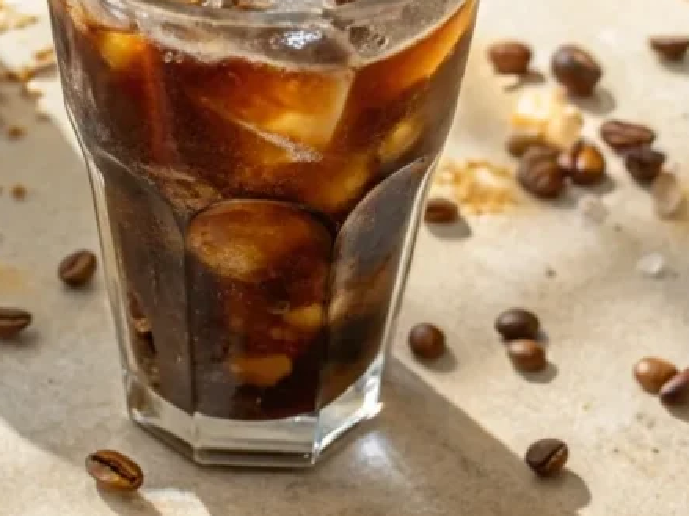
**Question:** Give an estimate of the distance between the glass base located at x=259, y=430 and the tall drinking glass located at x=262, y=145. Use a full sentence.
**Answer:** The glass base located at x=259, y=430 and the tall drinking glass located at x=262, y=145 are 0.077 meters apart.

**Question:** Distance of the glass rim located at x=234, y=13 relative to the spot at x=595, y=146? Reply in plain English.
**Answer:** Straight-line distance, the spot at x=595, y=146 to the glass rim located at x=234, y=13: 0.175 meters.

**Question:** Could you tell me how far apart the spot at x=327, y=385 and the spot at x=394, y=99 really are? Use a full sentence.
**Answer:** The spot at x=394, y=99 lies at a distance from the spot at x=327, y=385 of about 0.073 meters.

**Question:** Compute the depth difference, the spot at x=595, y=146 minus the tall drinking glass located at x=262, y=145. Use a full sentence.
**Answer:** The range offset of the spot at x=595, y=146 beyond the tall drinking glass located at x=262, y=145 is 0.131 meters.

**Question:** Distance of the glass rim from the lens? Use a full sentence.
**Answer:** The camera is separated from the glass rim by 0.464 meters.

